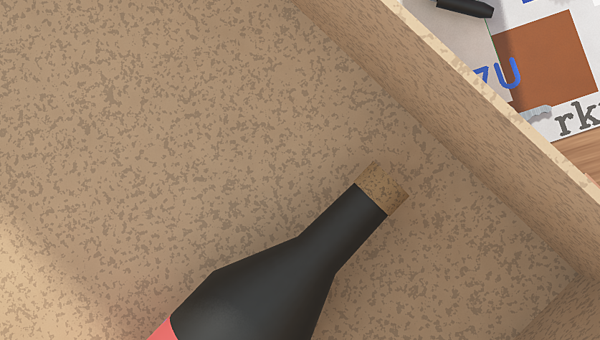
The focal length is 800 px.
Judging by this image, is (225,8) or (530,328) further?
(225,8)

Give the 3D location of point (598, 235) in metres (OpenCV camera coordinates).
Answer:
(0.128, 0.028, 0.342)

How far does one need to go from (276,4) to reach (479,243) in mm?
204

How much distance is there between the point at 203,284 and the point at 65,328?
0.402ft

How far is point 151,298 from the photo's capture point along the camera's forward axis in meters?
0.53

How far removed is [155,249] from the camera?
52.7 cm

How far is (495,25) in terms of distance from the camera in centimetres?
51.4

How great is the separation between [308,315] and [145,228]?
0.14 m

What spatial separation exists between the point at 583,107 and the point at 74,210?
0.34 metres

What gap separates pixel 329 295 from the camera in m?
0.52

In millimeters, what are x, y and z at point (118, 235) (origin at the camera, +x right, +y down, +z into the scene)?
(-121, 44, 530)

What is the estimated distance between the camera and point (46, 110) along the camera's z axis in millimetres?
539

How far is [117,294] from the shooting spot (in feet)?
1.73

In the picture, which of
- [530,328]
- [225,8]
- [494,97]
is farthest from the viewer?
[225,8]

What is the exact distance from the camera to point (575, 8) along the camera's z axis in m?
0.51

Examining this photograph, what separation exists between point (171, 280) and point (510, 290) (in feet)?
0.72

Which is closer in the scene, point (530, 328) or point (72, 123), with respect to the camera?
point (530, 328)

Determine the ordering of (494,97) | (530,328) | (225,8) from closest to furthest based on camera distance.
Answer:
(494,97) → (530,328) → (225,8)

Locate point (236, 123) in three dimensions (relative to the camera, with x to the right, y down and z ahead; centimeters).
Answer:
(-4.2, -3.1, 52.6)

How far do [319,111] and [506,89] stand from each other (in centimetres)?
12.1

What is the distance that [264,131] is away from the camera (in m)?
0.52

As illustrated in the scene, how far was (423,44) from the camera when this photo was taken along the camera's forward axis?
1.001ft
